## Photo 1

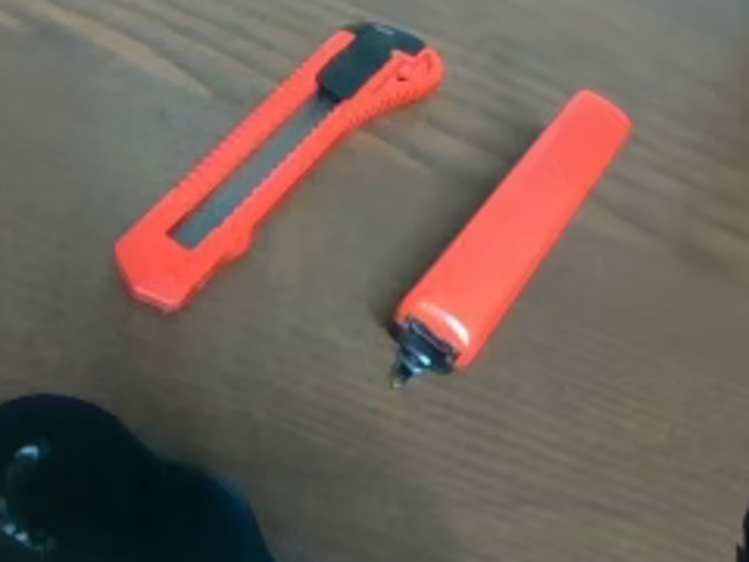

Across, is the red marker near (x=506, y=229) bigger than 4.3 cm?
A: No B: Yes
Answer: A
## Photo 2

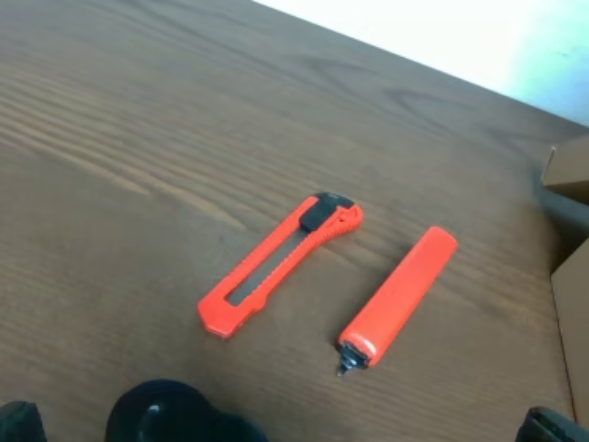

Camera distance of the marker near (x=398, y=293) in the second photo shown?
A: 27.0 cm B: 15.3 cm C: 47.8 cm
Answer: A
